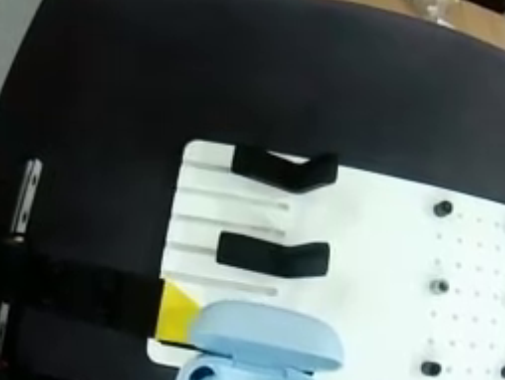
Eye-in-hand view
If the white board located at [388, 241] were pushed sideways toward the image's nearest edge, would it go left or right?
Right.
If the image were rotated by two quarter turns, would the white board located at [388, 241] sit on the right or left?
Left.
